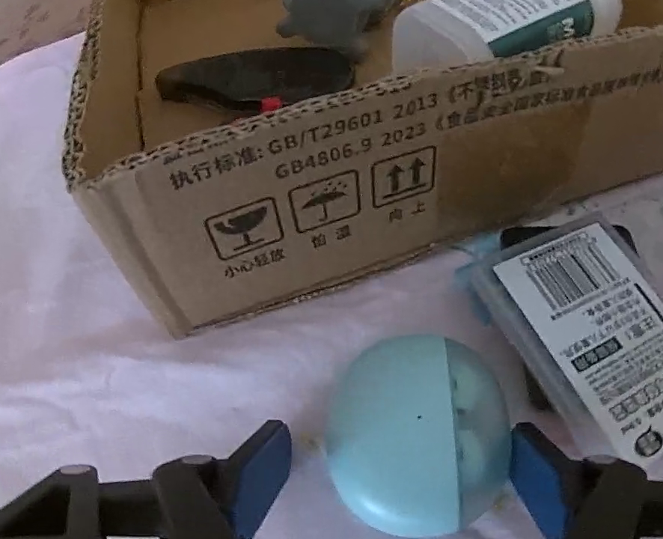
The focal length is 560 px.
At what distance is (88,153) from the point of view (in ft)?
0.450

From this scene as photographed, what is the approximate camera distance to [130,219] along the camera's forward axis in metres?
0.136

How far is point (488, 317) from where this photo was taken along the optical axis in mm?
179

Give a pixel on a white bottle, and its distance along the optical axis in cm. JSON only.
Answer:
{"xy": [504, 3], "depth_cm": 16.1}

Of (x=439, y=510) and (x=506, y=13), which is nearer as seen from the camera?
(x=439, y=510)

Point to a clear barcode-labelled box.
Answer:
(602,337)

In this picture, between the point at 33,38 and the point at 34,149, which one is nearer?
the point at 34,149

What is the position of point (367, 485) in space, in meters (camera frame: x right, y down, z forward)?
(0.008, 0.053, 0.130)

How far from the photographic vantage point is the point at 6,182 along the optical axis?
9.56 inches

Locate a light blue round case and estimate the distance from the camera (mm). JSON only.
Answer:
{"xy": [420, 435], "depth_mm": 133}

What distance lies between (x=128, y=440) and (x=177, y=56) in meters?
0.196

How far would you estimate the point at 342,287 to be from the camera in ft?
0.621

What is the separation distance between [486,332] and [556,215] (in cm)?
6.1

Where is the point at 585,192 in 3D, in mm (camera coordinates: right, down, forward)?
(96, -31, 197)

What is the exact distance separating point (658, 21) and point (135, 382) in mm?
272

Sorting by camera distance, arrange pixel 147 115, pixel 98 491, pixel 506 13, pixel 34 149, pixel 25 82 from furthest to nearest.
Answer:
pixel 25 82
pixel 34 149
pixel 147 115
pixel 506 13
pixel 98 491

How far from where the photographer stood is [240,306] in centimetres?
18.0

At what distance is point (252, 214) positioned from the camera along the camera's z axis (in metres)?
0.150

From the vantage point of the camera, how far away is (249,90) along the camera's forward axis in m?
0.216

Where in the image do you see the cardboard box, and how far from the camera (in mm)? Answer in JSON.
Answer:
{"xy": [483, 135], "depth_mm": 155}

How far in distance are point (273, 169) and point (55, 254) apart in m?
0.125
